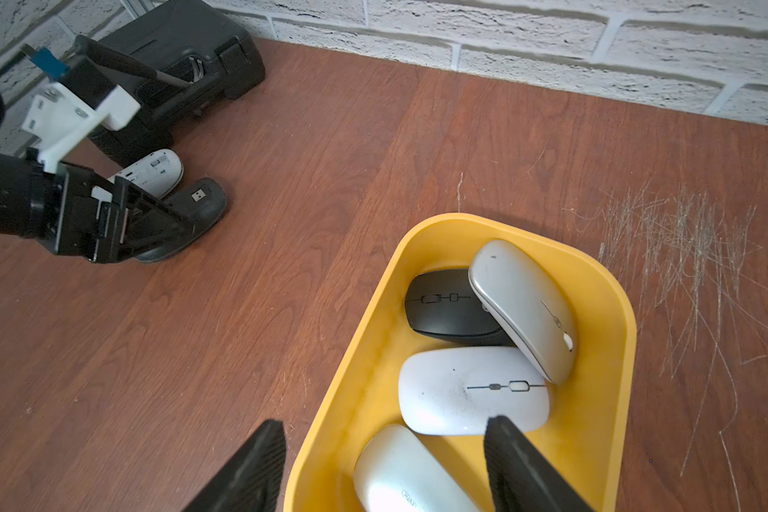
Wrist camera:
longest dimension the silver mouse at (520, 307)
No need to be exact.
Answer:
close to 102mm
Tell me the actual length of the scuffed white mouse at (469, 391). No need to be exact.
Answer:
around 110mm
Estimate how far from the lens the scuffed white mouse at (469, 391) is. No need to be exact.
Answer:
Approximately 222mm.
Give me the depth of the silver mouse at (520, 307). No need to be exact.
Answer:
The depth is 211mm.
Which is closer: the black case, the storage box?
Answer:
It looks like the storage box is nearer.
